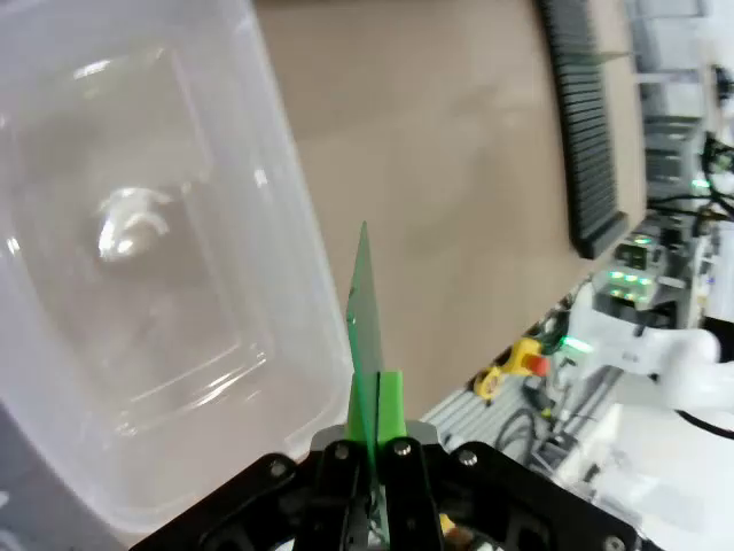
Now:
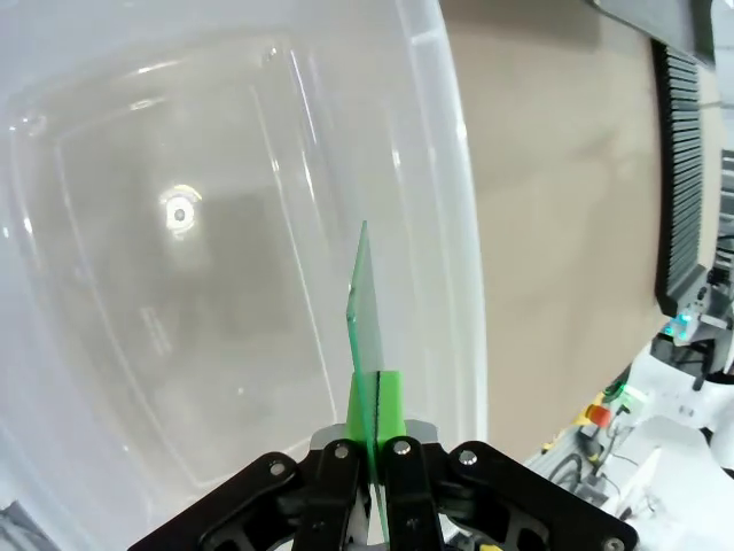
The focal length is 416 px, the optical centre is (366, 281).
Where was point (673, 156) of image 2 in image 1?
[568, 106]
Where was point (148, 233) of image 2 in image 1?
[75, 191]
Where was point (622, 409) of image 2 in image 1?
[566, 361]
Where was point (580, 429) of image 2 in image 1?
[525, 383]
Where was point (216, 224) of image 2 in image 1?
[124, 181]
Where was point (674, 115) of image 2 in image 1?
[567, 68]
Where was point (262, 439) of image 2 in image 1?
[173, 359]
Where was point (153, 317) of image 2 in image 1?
[81, 255]
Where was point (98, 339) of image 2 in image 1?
[41, 275]
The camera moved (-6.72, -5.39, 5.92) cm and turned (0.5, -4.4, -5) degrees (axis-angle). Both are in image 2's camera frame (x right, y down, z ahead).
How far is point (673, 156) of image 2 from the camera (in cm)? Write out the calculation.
Match in image 1: (568, 106)
Lens distortion: too large to triangulate
Depth: about 45.7 cm
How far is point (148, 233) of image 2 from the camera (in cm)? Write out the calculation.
Match in image 1: (75, 191)
Lens distortion: too large to triangulate
Depth: about 19.9 cm
